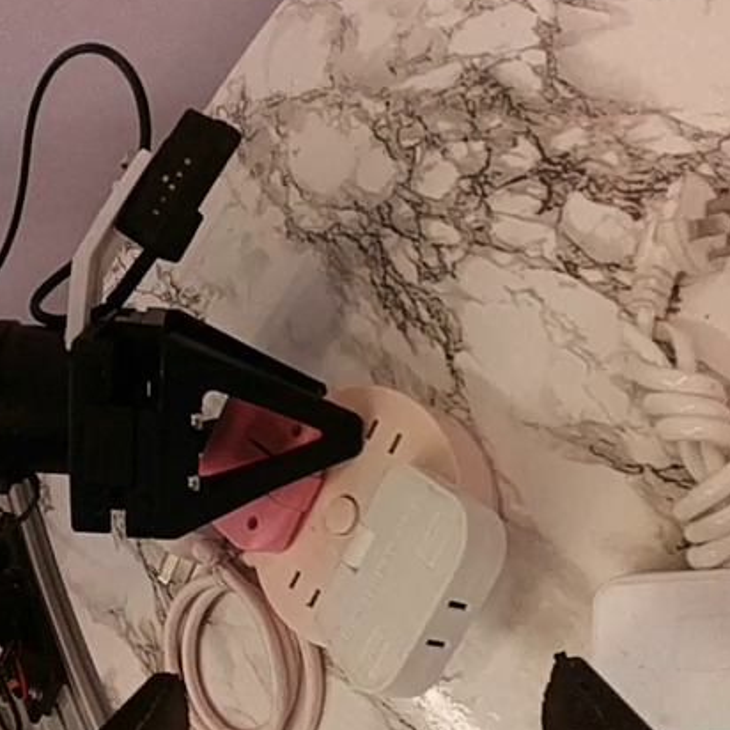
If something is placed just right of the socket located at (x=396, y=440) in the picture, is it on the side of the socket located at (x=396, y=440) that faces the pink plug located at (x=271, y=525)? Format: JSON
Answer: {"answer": "no"}
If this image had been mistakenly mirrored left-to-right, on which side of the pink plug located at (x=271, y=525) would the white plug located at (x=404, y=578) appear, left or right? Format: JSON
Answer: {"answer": "left"}
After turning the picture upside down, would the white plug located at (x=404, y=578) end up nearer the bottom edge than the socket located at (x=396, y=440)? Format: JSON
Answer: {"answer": "no"}
